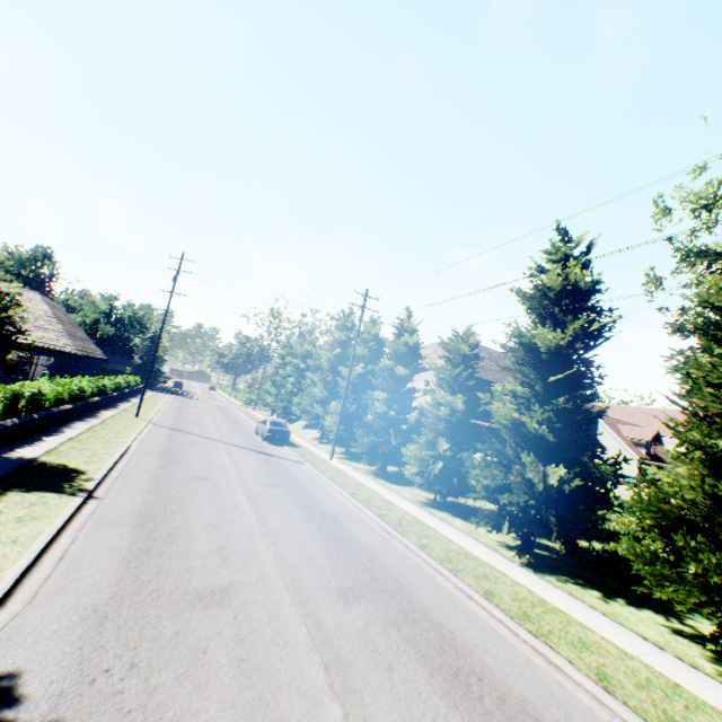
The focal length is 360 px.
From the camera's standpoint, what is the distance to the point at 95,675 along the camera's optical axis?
14.3ft

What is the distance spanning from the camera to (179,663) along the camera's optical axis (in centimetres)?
479

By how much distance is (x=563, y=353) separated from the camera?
12.8 metres

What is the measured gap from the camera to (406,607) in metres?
7.48

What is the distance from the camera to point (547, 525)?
12055mm

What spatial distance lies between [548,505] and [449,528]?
3614 mm

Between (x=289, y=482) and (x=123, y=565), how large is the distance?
9.34 meters

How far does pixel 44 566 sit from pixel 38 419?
38.7 ft

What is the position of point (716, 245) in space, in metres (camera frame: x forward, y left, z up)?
(23.31, -22.98, 7.47)

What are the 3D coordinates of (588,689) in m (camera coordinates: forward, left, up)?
(6.04, -3.81, -5.50)

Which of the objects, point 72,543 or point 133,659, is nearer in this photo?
point 133,659

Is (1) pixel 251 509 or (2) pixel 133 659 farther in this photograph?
(1) pixel 251 509

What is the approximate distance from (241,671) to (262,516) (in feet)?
20.7

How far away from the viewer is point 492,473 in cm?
1274

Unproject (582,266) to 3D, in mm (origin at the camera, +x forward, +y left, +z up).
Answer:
(14000, -8597, 3653)

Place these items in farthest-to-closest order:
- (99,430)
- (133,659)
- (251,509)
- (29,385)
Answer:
(99,430) > (29,385) > (251,509) > (133,659)

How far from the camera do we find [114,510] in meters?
9.23

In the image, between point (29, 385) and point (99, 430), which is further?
point (99, 430)

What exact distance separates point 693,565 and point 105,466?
1632 cm

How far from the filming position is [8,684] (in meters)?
4.01

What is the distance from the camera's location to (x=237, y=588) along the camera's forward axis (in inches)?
270

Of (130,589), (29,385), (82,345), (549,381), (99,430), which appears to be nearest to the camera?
(130,589)

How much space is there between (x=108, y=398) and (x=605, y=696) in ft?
106
